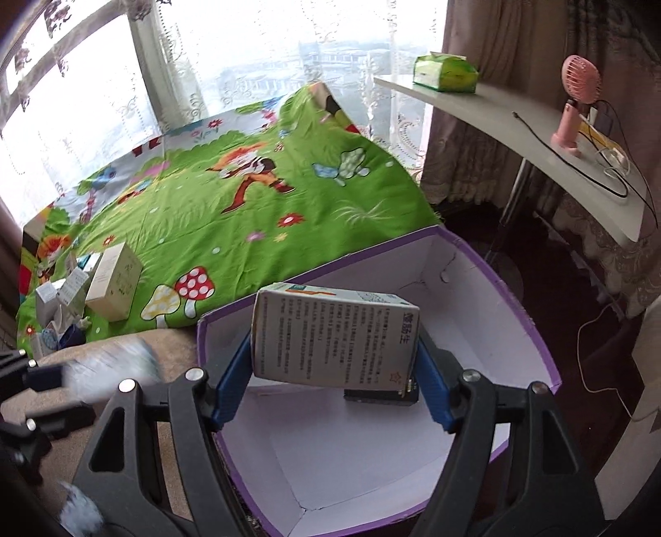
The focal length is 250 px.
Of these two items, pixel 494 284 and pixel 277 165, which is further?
pixel 277 165

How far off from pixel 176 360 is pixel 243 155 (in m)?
0.443

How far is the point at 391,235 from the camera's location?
299 millimetres

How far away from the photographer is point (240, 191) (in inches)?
15.54

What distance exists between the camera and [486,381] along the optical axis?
0.222ft

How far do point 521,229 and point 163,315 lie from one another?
1586 mm

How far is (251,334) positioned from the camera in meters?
0.096

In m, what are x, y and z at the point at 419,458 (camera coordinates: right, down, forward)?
(0.086, 0.203, 0.185)

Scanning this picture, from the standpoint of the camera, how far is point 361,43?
0.546m

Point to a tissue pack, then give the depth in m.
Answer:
(444, 73), 0.399 m

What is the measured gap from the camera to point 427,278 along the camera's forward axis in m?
0.356

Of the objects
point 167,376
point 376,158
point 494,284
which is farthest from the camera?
point 376,158

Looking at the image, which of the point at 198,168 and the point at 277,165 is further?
the point at 198,168

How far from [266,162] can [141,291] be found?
0.321 m

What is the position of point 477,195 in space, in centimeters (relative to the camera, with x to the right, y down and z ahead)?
(68.1, -29.2, 104.7)

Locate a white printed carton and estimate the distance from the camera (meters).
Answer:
(335, 334), 0.096 meters

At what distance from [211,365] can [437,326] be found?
12.31 inches

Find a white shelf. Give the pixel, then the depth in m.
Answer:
[499, 122], 0.326 m

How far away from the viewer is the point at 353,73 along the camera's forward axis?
616mm

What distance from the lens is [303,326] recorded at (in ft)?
0.315
